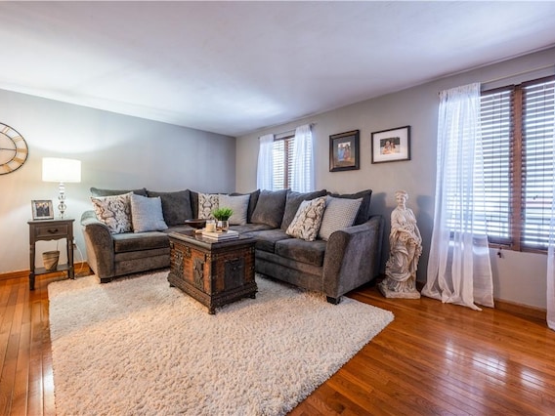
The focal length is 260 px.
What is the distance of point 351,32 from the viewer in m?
1.89

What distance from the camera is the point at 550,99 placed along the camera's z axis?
207cm

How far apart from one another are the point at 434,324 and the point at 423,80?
236 cm

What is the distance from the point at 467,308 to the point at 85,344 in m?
3.04

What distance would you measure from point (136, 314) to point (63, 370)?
2.13 ft

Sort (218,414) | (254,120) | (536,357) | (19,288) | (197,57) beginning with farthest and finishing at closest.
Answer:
(254,120), (19,288), (197,57), (536,357), (218,414)

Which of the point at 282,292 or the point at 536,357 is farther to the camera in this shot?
the point at 282,292

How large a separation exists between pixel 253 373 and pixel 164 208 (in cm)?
298

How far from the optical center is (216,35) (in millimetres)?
1949

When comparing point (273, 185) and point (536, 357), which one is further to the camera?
point (273, 185)

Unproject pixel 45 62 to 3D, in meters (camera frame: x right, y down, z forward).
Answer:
(-2.10, -1.33, 2.36)

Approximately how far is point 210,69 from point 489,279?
10.6 feet

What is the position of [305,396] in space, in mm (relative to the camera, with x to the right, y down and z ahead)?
(139, 941, 1280)

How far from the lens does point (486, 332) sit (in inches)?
74.7

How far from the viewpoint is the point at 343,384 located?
54.3 inches

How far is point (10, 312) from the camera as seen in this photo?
218cm

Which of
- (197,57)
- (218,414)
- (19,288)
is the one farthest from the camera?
(19,288)

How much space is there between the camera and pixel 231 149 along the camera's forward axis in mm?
5202

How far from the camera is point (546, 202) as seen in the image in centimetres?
207

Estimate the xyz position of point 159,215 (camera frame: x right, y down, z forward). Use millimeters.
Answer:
(-1584, 97, 3484)

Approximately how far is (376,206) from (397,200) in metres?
0.49

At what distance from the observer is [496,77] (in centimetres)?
231

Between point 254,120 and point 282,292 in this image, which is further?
point 254,120
